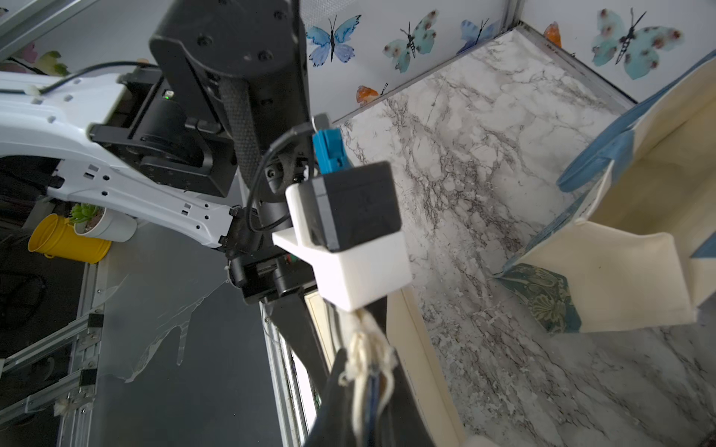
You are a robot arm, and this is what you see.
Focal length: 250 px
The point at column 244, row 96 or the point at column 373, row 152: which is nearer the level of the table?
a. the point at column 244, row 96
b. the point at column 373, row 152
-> b
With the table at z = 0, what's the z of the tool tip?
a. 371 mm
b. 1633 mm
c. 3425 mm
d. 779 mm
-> a
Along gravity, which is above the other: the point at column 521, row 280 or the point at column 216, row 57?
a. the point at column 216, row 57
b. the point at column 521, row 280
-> a
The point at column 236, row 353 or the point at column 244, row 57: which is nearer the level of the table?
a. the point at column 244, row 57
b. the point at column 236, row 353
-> b
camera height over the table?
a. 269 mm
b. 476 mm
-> b
